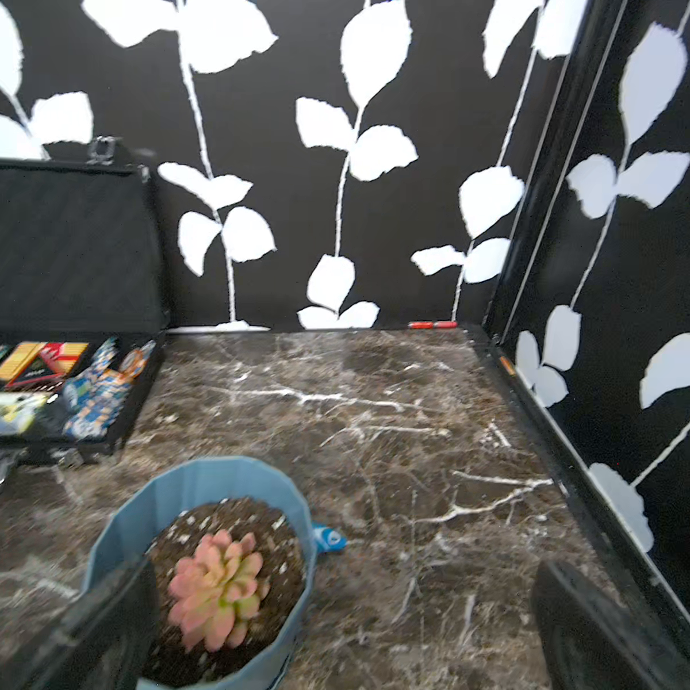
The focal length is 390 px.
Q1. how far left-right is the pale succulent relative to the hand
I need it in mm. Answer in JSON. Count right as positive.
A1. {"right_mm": -79}

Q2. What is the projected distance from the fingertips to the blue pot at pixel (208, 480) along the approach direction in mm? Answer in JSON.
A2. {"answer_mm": 163}

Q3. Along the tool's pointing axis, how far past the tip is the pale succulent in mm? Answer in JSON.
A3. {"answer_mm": 94}

